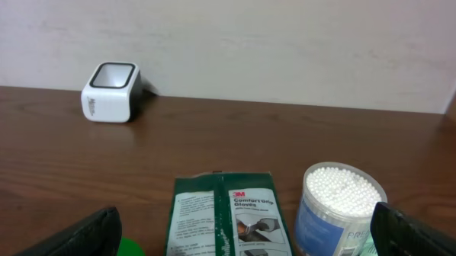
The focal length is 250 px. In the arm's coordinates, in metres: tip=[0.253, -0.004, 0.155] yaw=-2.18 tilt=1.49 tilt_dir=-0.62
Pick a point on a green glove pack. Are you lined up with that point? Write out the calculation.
Green glove pack: at (227, 238)
Spot straight below the gripper: below the picture
Offset right in the picture ≈ -0.008 m
Offset up in the picture ≈ 0.108 m
Picture right, in the arm's axes = (cos(yaw), sin(yaw)) = (cos(-2.18), sin(-2.18)) = (-0.572, -0.820)
Picture up, in the arm's axes = (-sin(yaw), cos(yaw)) = (0.820, -0.572)
Move = offset right · picture right + offset up · picture up = -0.008 · (-0.572, -0.820) + 0.108 · (0.820, -0.572) = (0.093, -0.055) m
Goal = tip + move = (0.253, -0.004) + (0.093, -0.055) = (0.346, -0.059) m
Length of the move = √(0.093² + (-0.055)²) = 0.108 m
Lined up (within 0.02 m)? 0.108 ≥ 0.02, so no
